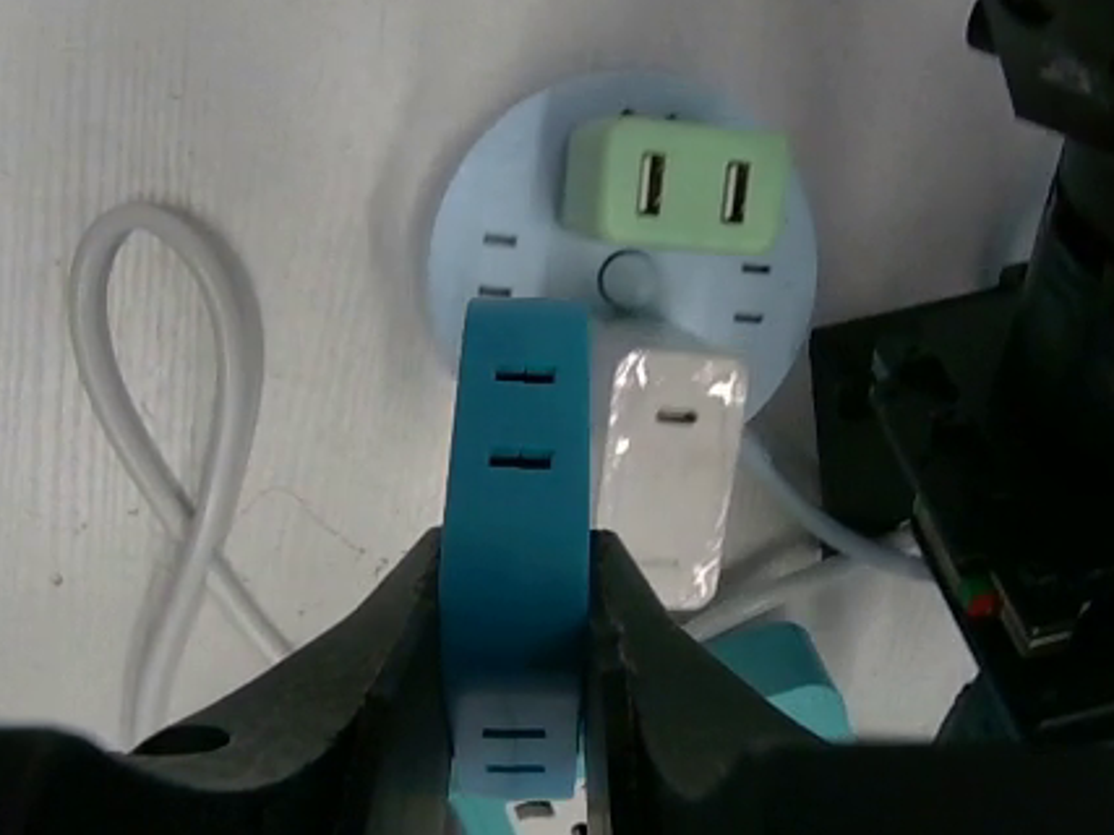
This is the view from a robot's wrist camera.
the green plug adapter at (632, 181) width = 30 mm
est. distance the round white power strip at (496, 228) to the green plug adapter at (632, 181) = 46 mm
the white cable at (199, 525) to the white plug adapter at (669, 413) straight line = 133 mm
